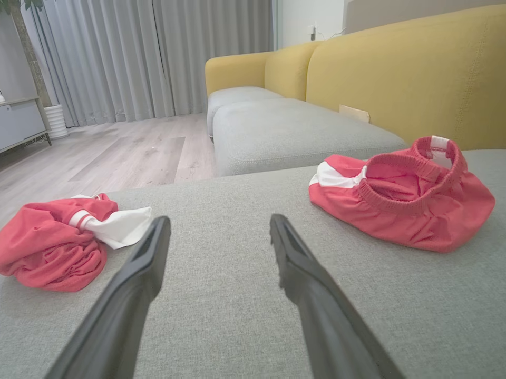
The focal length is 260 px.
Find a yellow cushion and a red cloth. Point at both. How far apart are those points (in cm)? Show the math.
Yellow cushion: at (447, 75), depth ≈ 64.8 cm
Red cloth: at (48, 253), depth ≈ 27.2 cm
Offset across the image ≈ 87.3 cm
Depth offset = 64.8 − 27.2 = 37.6 cm
Total distance = √(offset across the image² + depth offset²) = √(87.3² + 37.6²) = 95.1 cm
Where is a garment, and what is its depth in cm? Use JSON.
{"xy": [409, 196], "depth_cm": 26.9}
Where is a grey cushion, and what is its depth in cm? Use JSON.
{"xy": [456, 308], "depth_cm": 21.6}
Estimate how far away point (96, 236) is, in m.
0.315
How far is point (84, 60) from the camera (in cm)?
341.1
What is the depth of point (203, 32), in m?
3.353
